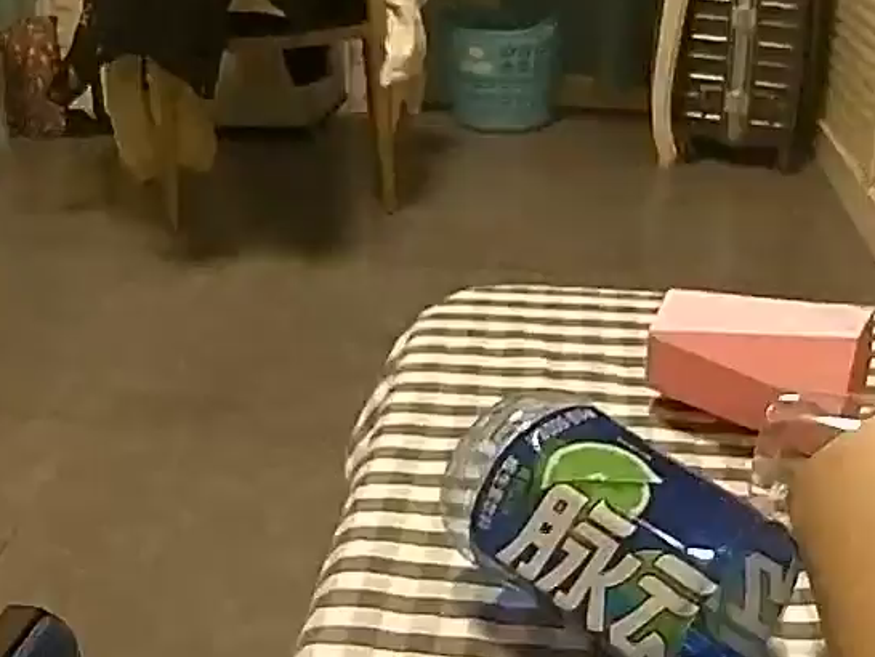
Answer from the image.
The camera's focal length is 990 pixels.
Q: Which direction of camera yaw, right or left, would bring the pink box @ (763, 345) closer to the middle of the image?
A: right
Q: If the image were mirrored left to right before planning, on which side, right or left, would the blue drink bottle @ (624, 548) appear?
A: left
